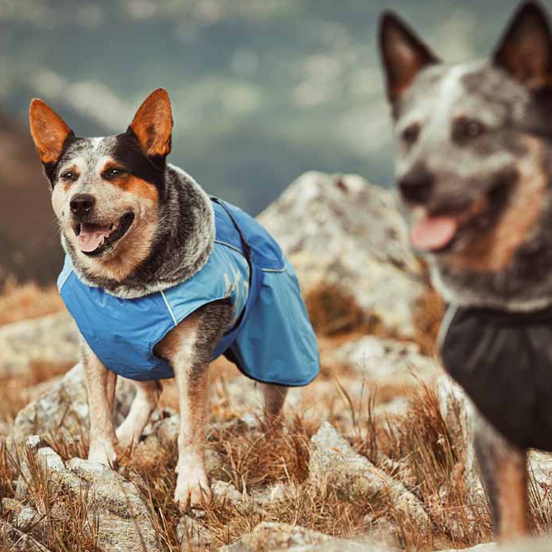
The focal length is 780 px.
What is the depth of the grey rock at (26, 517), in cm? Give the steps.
Opposite edges: (0, 504), (48, 532)
Physical size ≈ 29.2 cm
Apparent size = √((48 − 0)² + (532 − 504)²) = 56 px
Distance = focal length × physical size / apparent size = 780 × 29.2 / 56 = 406.7 cm
